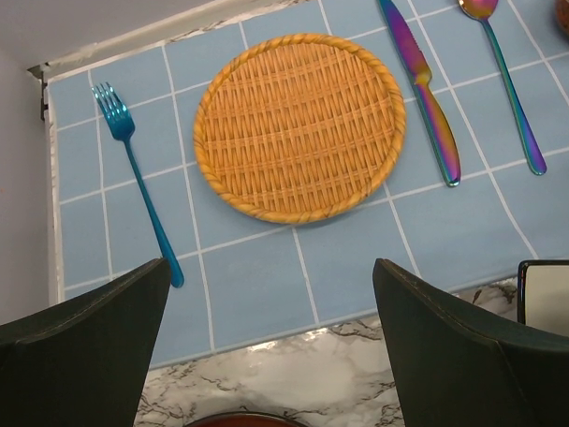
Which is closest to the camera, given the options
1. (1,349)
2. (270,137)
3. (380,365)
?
(1,349)

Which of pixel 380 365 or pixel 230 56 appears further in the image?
pixel 230 56

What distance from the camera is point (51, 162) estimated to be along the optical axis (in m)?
0.363

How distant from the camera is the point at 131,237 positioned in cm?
32.3

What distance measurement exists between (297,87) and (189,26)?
0.157 metres

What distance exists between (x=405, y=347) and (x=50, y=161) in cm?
38.5

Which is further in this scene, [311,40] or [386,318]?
[311,40]

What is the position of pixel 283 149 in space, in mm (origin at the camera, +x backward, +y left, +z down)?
(-316, 1, -55)

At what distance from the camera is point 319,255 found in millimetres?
292

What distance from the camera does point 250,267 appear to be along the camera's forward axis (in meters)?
0.298

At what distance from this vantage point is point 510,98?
306 mm

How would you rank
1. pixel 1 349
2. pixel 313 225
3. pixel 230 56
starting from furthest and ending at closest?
pixel 230 56, pixel 313 225, pixel 1 349

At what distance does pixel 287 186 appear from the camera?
300mm

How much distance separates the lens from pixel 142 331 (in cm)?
12.2

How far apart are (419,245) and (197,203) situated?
0.188m

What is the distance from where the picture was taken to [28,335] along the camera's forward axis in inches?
2.93

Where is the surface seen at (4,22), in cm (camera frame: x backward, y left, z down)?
(-37.4, 28.4, -19.4)

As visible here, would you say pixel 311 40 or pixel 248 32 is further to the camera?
pixel 248 32

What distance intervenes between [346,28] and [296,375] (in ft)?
1.035

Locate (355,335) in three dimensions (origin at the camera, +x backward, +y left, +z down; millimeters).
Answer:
(-272, -53, 92)

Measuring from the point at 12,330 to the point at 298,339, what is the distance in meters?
0.222

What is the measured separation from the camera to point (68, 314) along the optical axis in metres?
0.089

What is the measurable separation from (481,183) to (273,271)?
0.180 meters
